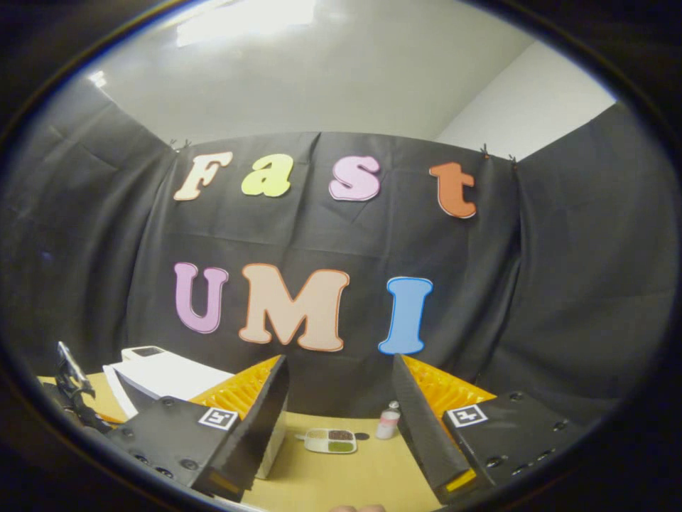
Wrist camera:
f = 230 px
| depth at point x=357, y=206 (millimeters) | 762 |
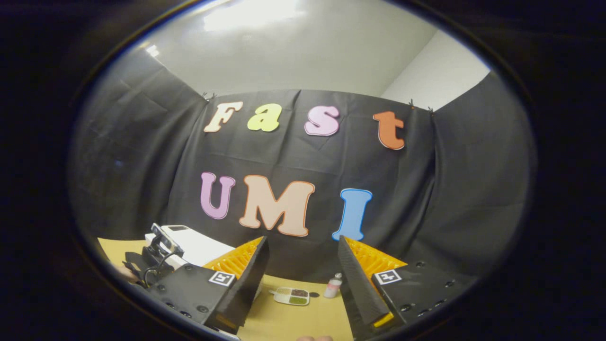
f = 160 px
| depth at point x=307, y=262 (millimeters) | 659 |
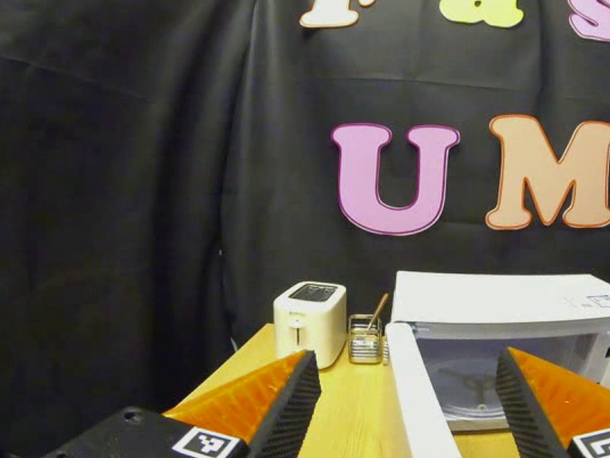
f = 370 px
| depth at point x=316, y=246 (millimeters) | 900 |
